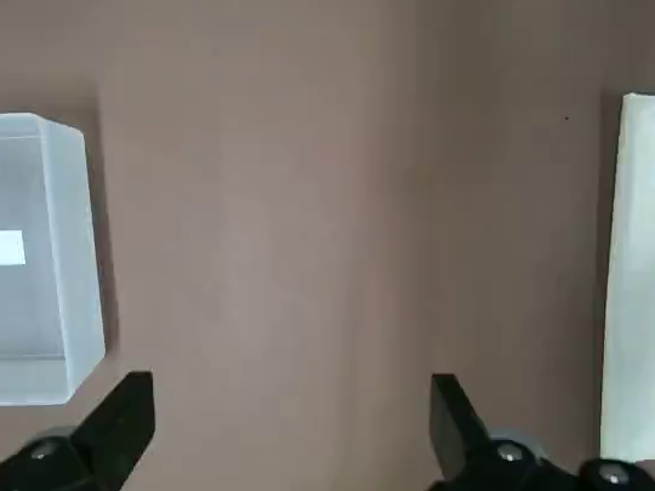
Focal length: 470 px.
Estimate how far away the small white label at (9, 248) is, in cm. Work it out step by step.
True span ≈ 4.5 cm
Endpoints: (9, 230), (9, 264)
Apparent span = 264 - 230 = 34 px
Distance = focal length * true span / apparent span = 470 * 4.5 / 34 = 62.2 cm
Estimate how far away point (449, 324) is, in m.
0.612
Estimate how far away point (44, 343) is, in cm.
63.0
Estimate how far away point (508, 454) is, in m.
0.094
